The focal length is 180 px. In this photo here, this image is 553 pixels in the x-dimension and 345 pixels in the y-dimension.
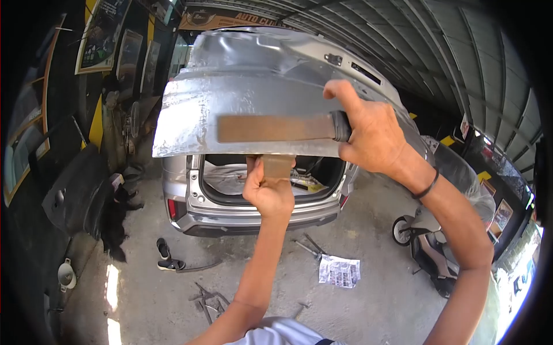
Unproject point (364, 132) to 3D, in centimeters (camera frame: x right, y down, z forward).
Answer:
(8.8, -5.1, 15.9)

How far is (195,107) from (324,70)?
0.485 metres

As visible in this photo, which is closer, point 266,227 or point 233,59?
point 266,227

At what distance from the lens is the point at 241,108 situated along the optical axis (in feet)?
0.826

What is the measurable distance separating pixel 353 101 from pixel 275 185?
0.192 metres

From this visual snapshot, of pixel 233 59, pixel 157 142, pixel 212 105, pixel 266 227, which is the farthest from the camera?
pixel 233 59

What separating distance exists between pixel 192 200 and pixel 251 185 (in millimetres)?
938

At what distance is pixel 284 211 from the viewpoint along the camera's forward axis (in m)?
0.287

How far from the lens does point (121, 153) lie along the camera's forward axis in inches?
73.62

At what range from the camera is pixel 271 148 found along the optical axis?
0.848ft

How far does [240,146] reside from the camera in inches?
9.69

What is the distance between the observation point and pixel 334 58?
0.460 meters

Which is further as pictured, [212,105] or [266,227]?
[266,227]

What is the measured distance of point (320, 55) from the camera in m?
0.459

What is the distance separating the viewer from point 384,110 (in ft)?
0.505

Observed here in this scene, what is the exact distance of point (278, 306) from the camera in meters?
1.243

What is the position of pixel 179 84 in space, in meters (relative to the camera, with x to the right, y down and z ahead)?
(-0.160, -0.162, 0.229)

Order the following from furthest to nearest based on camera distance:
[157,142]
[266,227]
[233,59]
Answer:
[233,59]
[266,227]
[157,142]

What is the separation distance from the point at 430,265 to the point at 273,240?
10.365 feet

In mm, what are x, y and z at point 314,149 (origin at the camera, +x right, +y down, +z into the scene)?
(61, -54, 285)

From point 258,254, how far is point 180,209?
0.922 metres

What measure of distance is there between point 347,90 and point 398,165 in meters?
0.104

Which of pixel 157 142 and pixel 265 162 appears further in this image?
pixel 265 162
